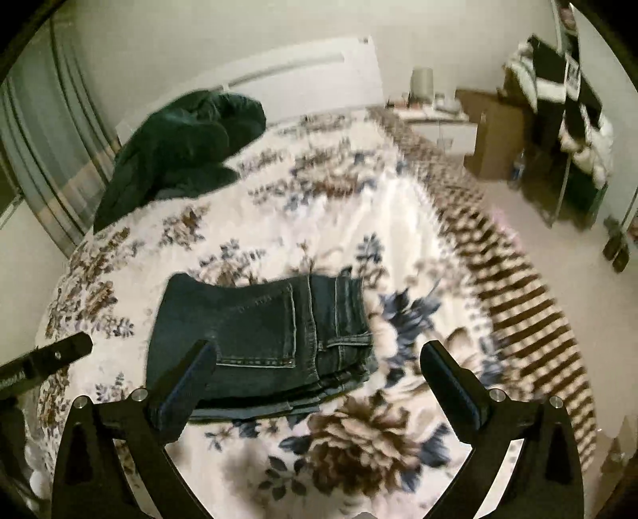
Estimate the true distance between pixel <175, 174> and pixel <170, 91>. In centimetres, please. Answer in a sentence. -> The distance of pixel <175, 174> from pixel <170, 91> is about 112.8 centimetres.
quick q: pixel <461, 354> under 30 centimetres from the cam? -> No.
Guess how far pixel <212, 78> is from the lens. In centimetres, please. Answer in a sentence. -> Along the camera's viewing axis, pixel <212, 78> is 133.8 centimetres out.
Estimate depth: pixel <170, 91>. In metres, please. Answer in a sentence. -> Pixel <170, 91> lies at roughly 1.340 metres from the camera.
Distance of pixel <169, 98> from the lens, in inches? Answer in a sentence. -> In camera coordinates, pixel <169, 98> has a depth of 54.3 inches.
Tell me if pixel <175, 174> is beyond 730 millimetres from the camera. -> Yes.
